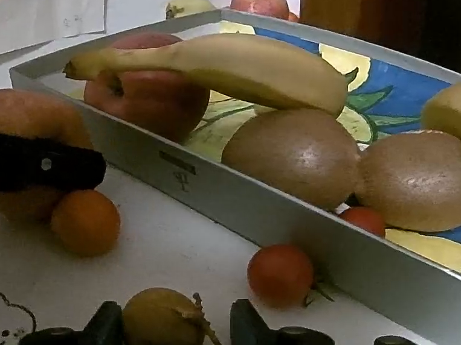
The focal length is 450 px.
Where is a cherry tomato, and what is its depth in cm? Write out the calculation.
Location: (280, 275)
Edge pixels: (246, 277), (314, 277)
Apparent size = 314 - 246 = 68 px
True size ≈ 2.7 cm
Depth = focal length * true size / apparent size = 450 * 2.7 / 68 = 17.9 cm
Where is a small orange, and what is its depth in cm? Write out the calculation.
Location: (87, 224)
Edge pixels: (62, 199), (112, 248)
Apparent size = sqrt((112 - 62)^2 + (248 - 199)^2) = 70 px
True size ≈ 3.1 cm
Depth = focal length * true size / apparent size = 450 * 3.1 / 70 = 19.9 cm
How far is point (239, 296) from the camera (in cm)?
18.3
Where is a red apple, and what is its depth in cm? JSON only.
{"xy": [147, 97], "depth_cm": 23.3}
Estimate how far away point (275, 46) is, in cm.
18.5
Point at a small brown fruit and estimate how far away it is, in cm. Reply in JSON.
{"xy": [162, 329], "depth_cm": 14.6}
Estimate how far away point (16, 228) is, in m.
0.223
